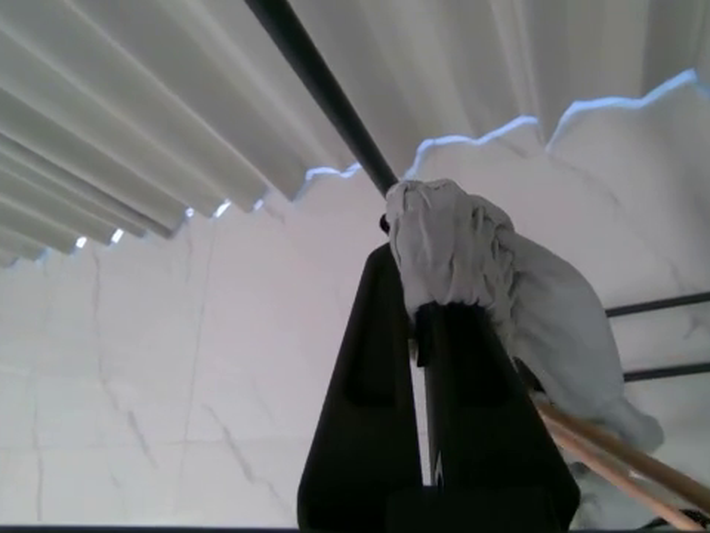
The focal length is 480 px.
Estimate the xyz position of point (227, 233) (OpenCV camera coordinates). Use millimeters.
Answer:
(-446, -118, 1697)

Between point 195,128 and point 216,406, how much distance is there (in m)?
0.807

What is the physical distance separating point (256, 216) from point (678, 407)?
1313 mm

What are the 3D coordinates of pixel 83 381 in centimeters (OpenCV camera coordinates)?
(-96.7, 41.0, 171.6)

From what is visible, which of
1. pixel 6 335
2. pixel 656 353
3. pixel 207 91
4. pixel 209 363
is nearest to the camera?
pixel 656 353

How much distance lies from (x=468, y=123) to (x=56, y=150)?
3.839 feet

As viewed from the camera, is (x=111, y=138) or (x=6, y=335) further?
(x=6, y=335)

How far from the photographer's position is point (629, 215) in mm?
1127

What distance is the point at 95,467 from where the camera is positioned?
153.8 centimetres

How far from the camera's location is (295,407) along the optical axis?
132.3cm

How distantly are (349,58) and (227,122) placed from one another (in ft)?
1.279

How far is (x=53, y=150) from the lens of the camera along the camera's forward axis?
136.8 centimetres

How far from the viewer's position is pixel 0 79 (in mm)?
1141

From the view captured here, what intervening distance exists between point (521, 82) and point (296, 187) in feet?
2.479

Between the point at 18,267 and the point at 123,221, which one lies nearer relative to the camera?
the point at 123,221

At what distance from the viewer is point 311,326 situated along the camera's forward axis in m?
1.400

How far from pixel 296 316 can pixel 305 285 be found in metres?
0.100

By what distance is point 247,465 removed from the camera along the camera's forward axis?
1.316 meters

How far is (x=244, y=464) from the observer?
4.338 ft

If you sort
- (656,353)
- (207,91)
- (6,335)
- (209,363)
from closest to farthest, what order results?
(656,353) < (207,91) < (209,363) < (6,335)

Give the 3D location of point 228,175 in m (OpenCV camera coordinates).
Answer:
(-0.395, -0.288, 1.517)

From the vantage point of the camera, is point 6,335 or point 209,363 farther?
point 6,335

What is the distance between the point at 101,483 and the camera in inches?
59.16
